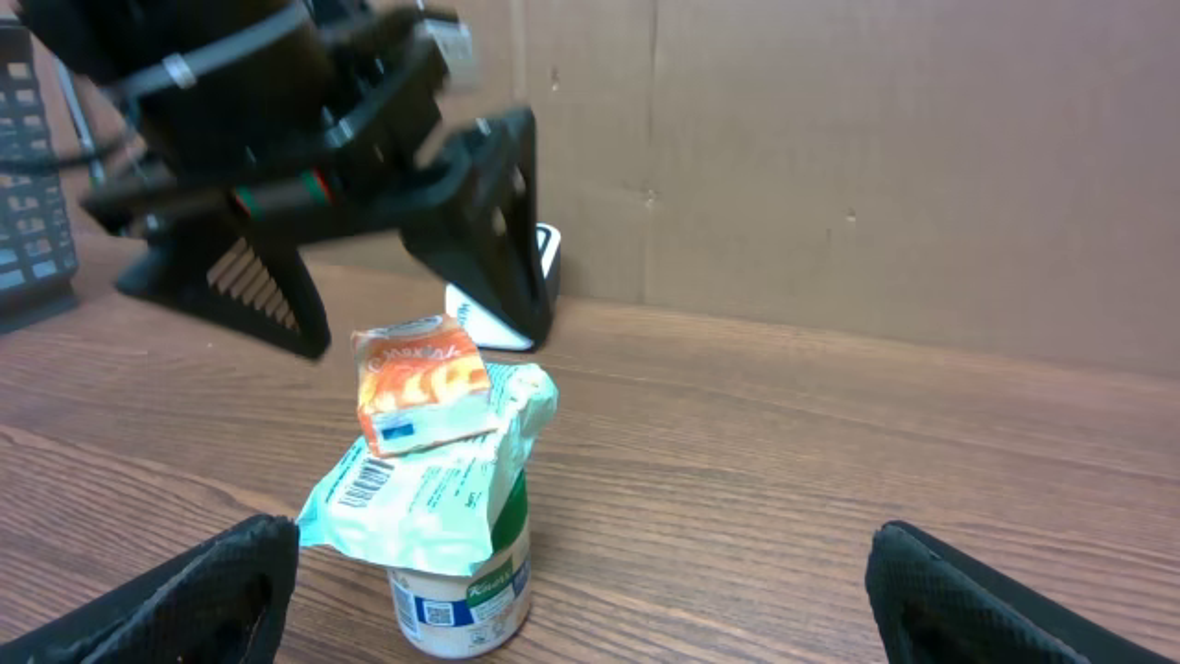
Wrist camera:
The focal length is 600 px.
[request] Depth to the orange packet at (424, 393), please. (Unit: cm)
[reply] about 24.1 cm
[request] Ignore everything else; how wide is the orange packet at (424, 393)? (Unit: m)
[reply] about 0.052 m
